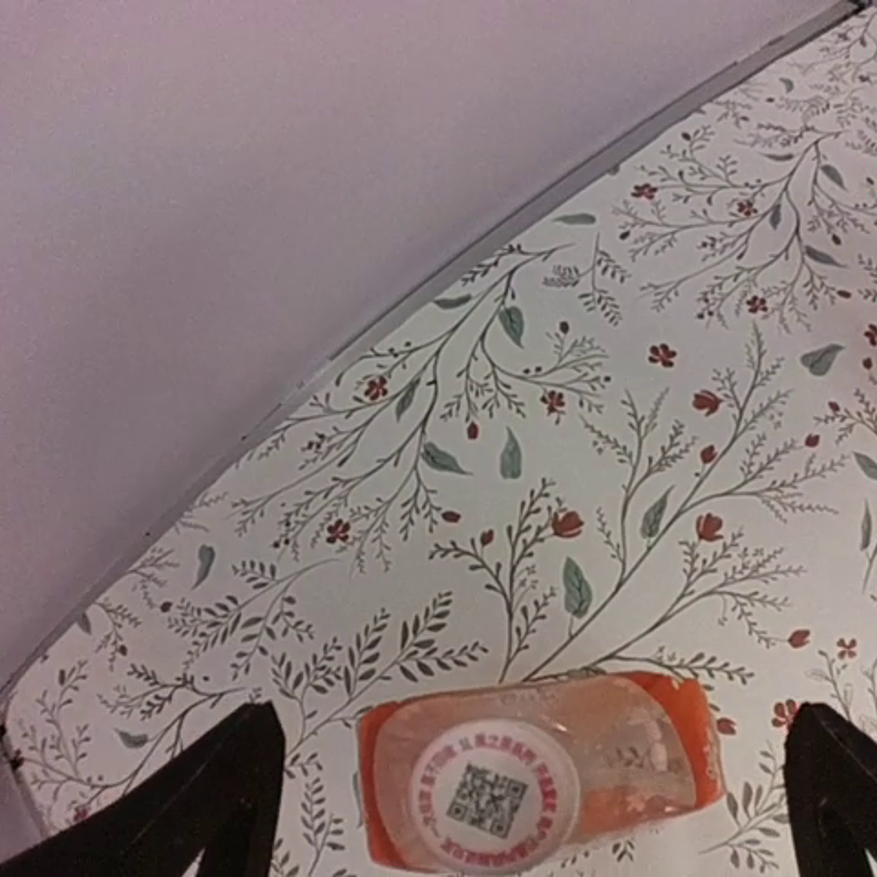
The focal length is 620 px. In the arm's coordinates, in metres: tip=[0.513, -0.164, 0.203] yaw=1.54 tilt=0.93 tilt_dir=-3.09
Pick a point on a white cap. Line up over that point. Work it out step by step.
White cap: at (494, 793)
Spot straight below the gripper: (537, 745)
Error right in the picture ≈ -0.008 m
Error up in the picture ≈ -0.008 m
Picture right, in the arm's axes = (cos(yaw), sin(yaw)) = (cos(1.54), sin(1.54)) = (0.031, 1.000)
Picture up, in the arm's axes = (-sin(yaw), cos(yaw)) = (-1.000, 0.031)
Move = error right · picture right + error up · picture up = -0.008 · (0.031, 1.000) + (-0.008) · (-1.000, 0.031) = (0.008, -0.008) m
New position = tip + move = (0.513, -0.164) + (0.008, -0.008) = (0.521, -0.172) m
Length of the move = √(0.008² + (-0.008)²) = 0.011 m
Lined up already (within 0.02 m)? 0.011 < 0.02, so yes
